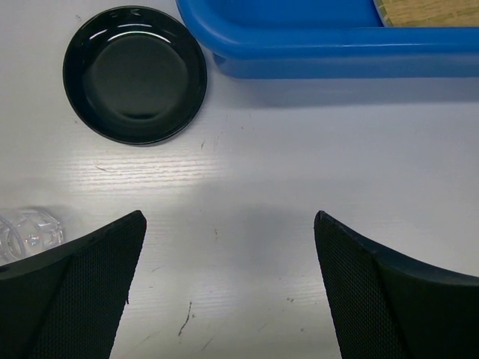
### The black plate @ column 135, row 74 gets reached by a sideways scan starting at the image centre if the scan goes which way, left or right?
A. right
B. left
B

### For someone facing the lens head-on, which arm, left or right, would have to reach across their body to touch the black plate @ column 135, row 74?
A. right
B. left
B

